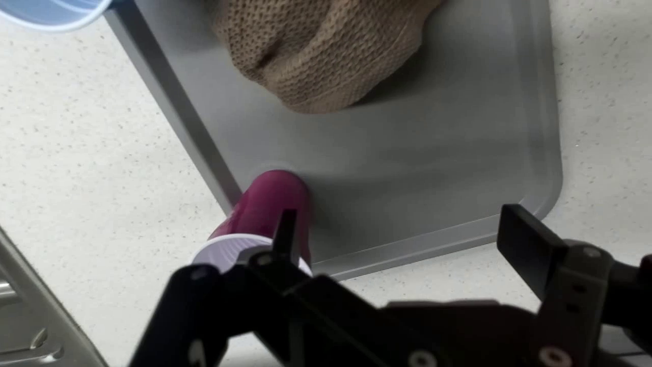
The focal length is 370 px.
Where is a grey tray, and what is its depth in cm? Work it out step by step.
Pixel: (438, 163)
Edges: (180, 140), (560, 140)
Size in the image = 560 − 180 = 380 px
Physical size ≈ 32.7 cm
Depth = focal length × physical size ÷ size in the image = 370 × 32.7 ÷ 380 = 31.8 cm
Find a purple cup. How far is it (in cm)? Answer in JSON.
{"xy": [270, 204], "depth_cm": 29.0}
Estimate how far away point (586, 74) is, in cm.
30.2
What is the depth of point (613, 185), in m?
0.351
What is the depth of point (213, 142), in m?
0.342
